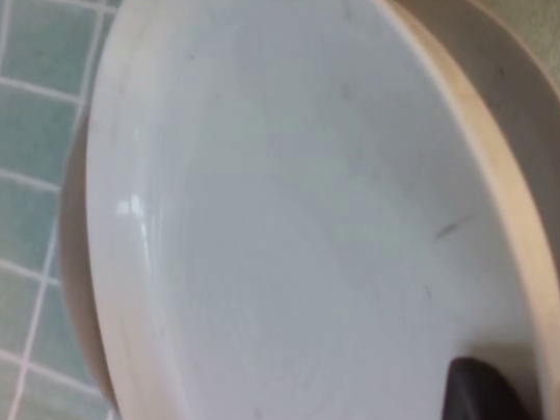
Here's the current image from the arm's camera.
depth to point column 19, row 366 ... 13 in
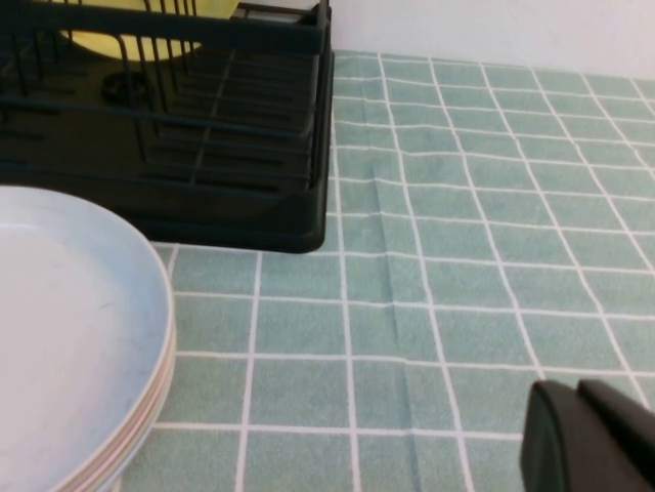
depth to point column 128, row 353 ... 11 in
